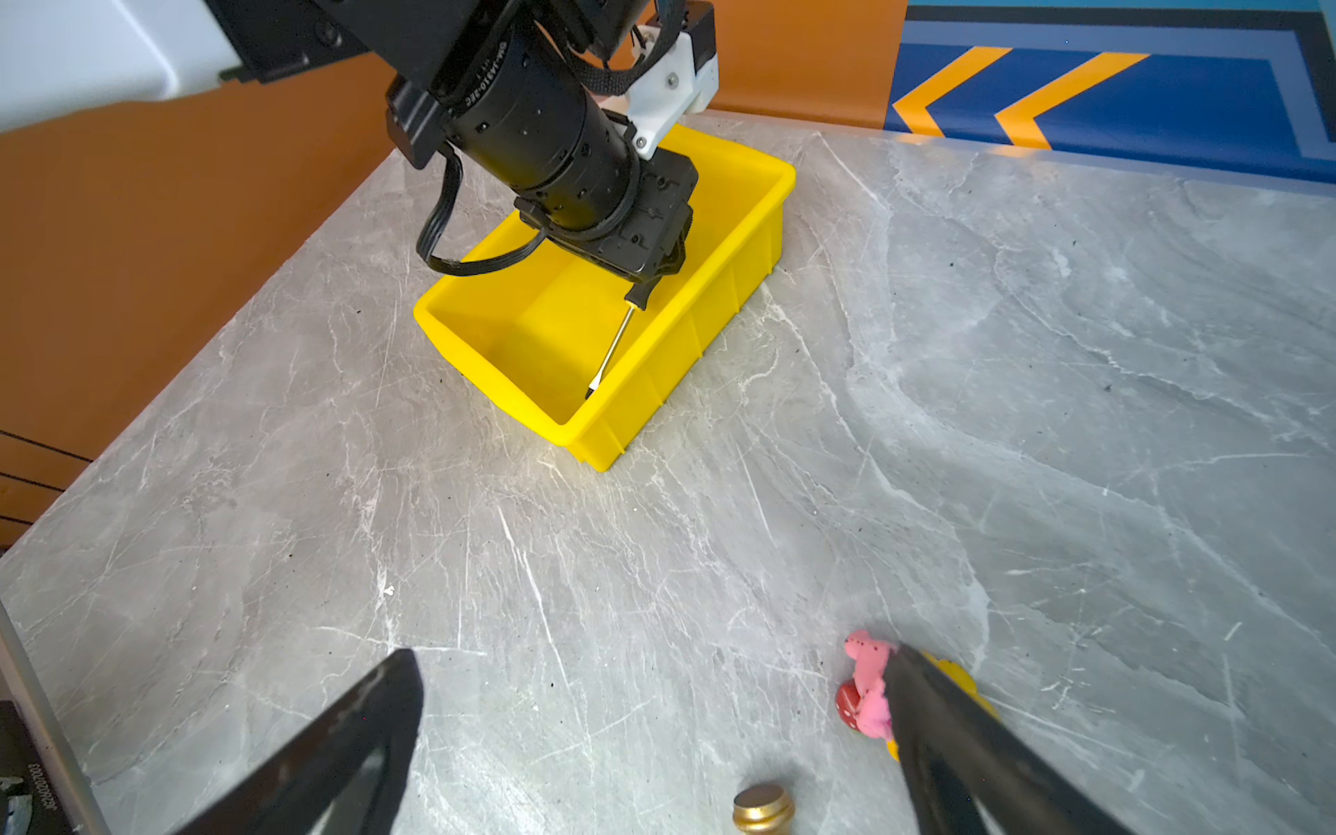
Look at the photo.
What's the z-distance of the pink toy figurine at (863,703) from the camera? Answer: 207 mm
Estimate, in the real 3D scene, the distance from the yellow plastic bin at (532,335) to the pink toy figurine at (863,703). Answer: 332 mm
